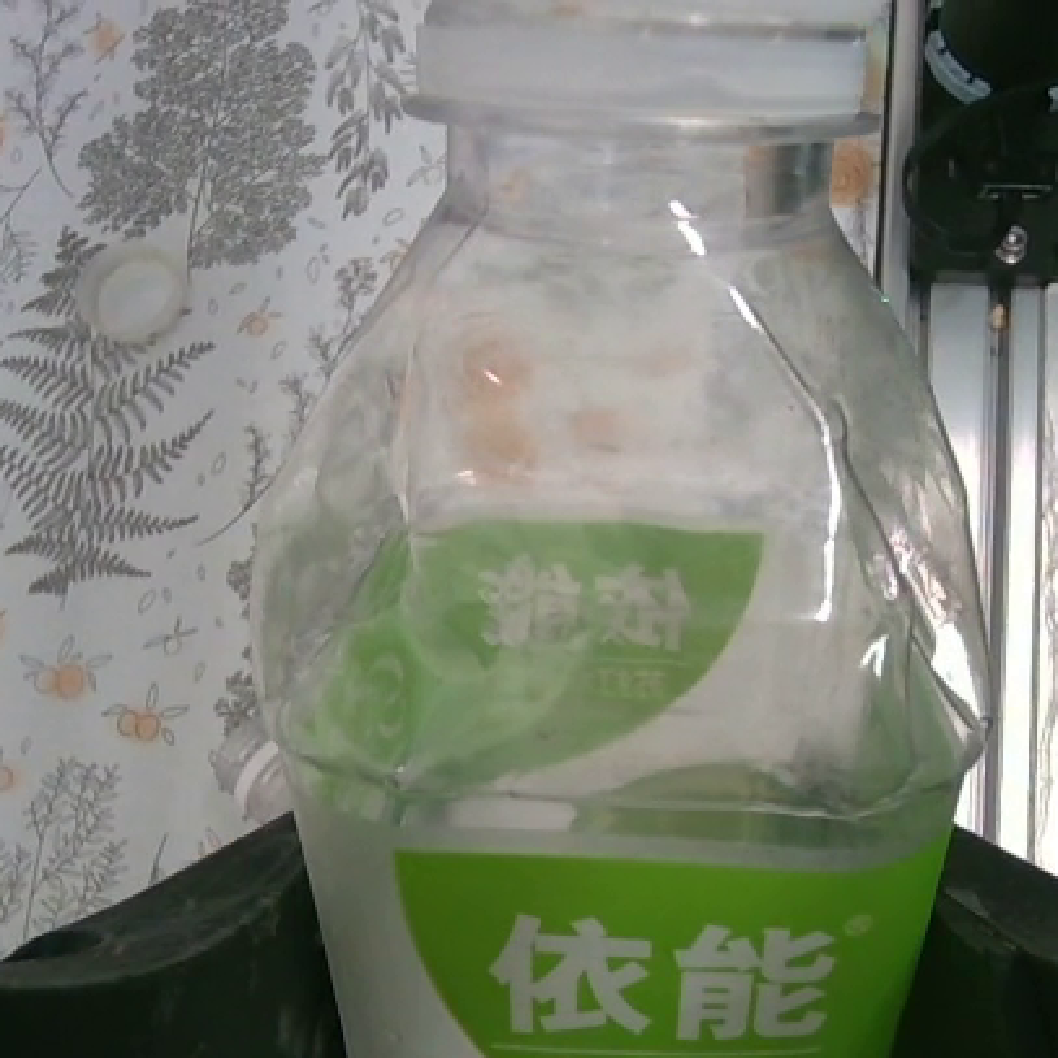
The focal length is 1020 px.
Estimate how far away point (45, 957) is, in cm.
7.0
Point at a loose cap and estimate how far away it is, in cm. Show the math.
Pixel: (131, 287)
Edge pixels: (114, 344), (148, 243)
Size in pixels = √((148 - 114)² + (344 - 243)²) = 107 px
Actual size ≈ 4.5 cm
Distance = focal length × actual size / size in pixels = 1020 × 4.5 / 107 = 42.9 cm
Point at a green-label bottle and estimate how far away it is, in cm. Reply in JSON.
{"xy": [651, 781], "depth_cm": 6.9}
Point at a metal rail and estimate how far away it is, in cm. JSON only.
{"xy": [1041, 521], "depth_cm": 36.5}
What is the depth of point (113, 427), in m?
0.403
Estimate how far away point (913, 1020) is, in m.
0.090
